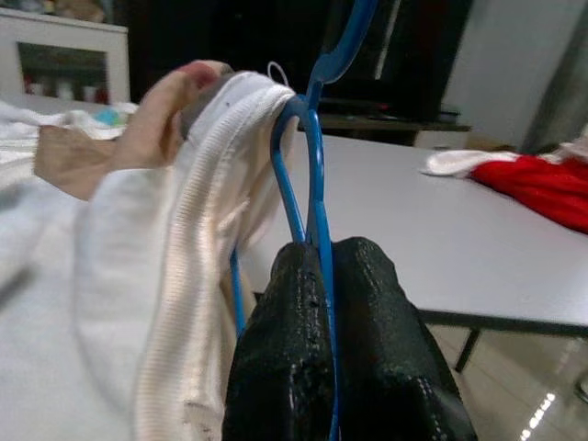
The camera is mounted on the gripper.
Less than 10 centimetres from the camera: is that where the spot at pixel <409, 323> is?
yes
Less than 30 centimetres from the camera: is that where the spot at pixel <499, 166> is?
no
Less than 30 centimetres from the camera: is that where the spot at pixel <16, 140> is?
no
Less than 4 centimetres from the camera: is that where the spot at pixel <435, 352> is?
no
